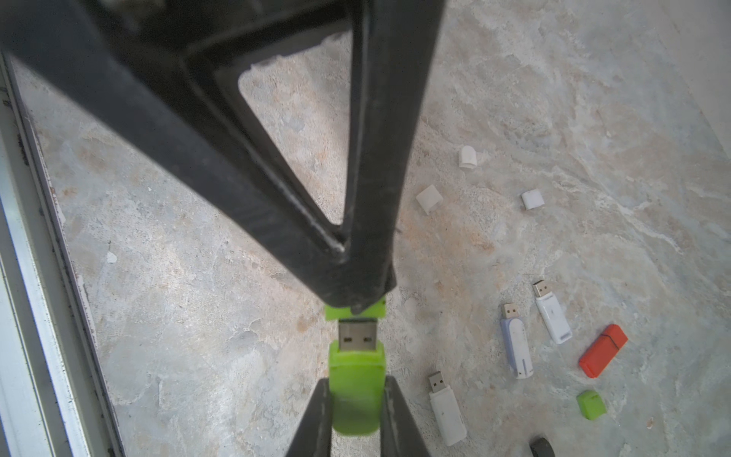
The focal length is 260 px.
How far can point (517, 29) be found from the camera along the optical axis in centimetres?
31.1

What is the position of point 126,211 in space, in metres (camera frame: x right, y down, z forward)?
(-0.178, -0.022, 0.200)

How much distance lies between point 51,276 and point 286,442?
20.3 centimetres

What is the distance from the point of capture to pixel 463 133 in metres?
0.270

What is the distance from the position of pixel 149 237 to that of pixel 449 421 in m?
0.273

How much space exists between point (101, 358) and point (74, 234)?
0.089m

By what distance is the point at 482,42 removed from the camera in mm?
298

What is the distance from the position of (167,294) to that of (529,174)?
0.353m

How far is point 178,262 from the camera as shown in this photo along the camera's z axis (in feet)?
0.655

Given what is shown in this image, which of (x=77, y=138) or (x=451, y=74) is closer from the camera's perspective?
(x=77, y=138)

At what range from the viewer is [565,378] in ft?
0.781

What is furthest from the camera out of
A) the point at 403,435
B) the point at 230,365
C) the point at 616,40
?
the point at 616,40

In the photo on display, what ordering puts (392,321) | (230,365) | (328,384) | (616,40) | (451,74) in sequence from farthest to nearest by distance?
(616,40) → (451,74) → (392,321) → (230,365) → (328,384)

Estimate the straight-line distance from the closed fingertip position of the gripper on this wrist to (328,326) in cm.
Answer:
11.8

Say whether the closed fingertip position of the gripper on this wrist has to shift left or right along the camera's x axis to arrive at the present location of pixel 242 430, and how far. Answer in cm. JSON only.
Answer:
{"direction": "left", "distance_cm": 8.2}

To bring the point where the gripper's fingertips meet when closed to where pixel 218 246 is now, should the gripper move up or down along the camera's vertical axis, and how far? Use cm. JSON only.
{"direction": "up", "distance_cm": 4.7}

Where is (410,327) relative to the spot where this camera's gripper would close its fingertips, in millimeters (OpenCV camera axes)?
(48, 19, 127)

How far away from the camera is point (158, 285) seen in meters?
0.194

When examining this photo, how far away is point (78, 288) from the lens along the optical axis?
0.609ft

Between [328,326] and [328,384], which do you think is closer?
[328,384]

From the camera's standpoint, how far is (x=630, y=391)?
24.7 cm

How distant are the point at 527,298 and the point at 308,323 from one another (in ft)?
0.679

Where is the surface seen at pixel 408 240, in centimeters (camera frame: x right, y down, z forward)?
(4.9, 0.0, 23.7)

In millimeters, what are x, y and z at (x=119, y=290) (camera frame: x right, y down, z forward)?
(-174, 33, 189)

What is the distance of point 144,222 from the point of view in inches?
7.91

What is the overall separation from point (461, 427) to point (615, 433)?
0.158 meters

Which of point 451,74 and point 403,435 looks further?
point 451,74
